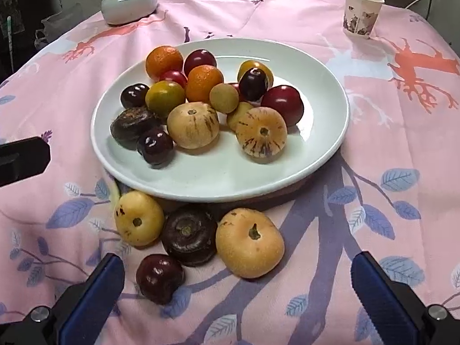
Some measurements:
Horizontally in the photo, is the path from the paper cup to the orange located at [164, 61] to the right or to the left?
left
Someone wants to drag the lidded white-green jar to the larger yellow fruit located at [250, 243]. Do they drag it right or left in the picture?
right
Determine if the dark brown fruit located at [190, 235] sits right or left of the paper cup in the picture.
left
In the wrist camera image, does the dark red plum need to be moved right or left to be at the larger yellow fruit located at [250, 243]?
right
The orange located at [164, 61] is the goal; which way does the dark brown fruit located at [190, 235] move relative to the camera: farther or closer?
farther
